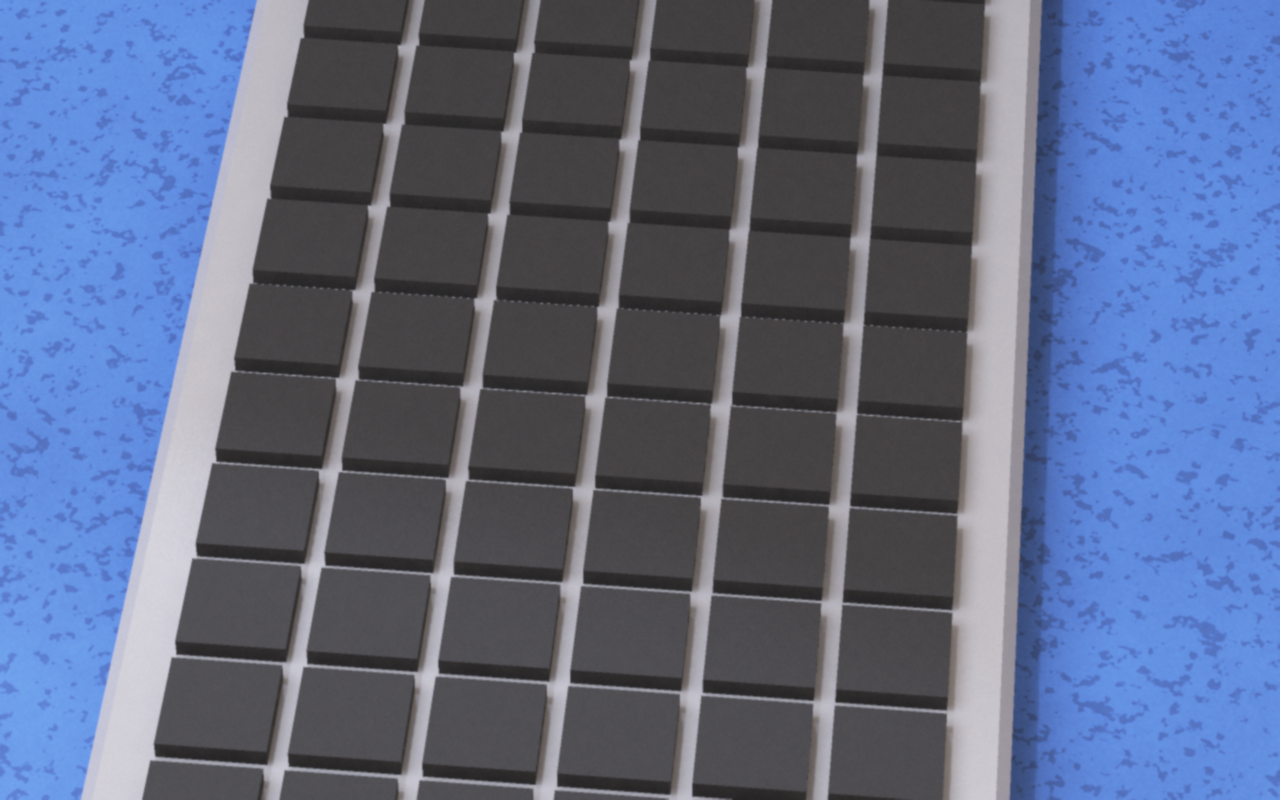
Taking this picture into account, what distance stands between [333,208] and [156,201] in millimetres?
40

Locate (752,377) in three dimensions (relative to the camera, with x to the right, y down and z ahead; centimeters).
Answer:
(1.7, -0.3, 68.9)

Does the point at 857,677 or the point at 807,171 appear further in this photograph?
the point at 807,171

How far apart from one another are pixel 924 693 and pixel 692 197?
106 mm

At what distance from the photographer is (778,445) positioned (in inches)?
26.73

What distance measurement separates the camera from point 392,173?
72.3cm

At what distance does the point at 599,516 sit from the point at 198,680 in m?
0.065

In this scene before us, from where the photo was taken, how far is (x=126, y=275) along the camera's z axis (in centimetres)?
72.7

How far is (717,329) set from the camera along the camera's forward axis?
696 mm

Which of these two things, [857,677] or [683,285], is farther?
[683,285]

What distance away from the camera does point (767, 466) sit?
67.6 cm

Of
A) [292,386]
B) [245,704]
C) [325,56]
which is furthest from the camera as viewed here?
[325,56]

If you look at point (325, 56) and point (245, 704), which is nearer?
point (245, 704)

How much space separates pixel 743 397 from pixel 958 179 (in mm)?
58

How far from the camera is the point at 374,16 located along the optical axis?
745mm

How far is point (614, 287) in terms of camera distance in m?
0.706

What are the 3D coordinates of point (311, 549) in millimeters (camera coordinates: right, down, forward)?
(-48, 22, 668)

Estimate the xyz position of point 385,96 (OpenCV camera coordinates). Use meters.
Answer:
(-0.041, -0.049, 0.731)

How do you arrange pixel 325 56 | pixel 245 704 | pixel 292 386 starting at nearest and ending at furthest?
pixel 245 704 → pixel 292 386 → pixel 325 56

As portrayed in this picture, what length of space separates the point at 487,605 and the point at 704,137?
0.106 meters

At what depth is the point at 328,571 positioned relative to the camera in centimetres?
66.1

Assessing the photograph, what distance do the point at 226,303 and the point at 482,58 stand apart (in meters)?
0.066

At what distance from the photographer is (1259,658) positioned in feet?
2.209
